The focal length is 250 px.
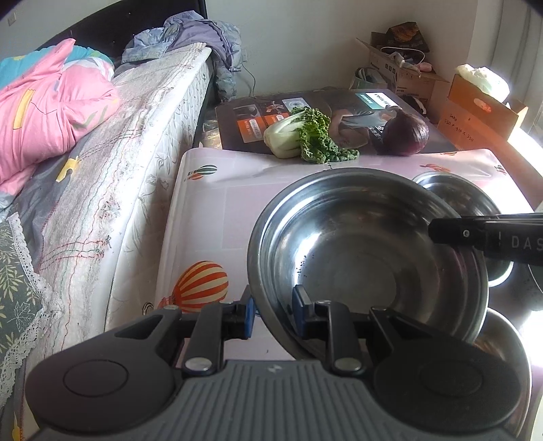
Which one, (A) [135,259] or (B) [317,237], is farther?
(A) [135,259]

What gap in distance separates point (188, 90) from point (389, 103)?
0.629 meters

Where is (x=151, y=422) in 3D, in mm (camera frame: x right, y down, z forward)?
(-25, 40, 37)

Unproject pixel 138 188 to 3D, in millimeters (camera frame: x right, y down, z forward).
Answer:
(-214, -69, 356)

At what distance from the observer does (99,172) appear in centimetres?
30.9

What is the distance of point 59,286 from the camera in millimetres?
192

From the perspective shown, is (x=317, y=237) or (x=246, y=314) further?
(x=317, y=237)

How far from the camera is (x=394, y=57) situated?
1137 millimetres

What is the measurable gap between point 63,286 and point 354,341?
27.4cm

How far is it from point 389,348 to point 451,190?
29.4 cm

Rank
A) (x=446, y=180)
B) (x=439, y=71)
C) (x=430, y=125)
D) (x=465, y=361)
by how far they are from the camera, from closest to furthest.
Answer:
1. (x=465, y=361)
2. (x=446, y=180)
3. (x=430, y=125)
4. (x=439, y=71)

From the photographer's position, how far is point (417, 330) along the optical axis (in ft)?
0.240

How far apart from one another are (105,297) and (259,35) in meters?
1.800

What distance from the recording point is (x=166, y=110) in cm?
48.6

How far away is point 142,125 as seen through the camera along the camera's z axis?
1.289ft

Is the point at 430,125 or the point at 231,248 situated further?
the point at 430,125

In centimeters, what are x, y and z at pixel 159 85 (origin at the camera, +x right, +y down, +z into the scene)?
(-28.9, -36.9, 51.6)

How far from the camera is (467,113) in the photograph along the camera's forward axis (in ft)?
2.305

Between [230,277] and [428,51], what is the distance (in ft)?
5.734

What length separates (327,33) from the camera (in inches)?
52.93

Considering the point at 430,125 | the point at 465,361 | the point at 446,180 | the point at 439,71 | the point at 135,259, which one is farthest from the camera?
the point at 439,71

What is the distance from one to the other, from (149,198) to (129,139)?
12.0 centimetres

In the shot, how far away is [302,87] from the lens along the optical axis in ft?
5.482
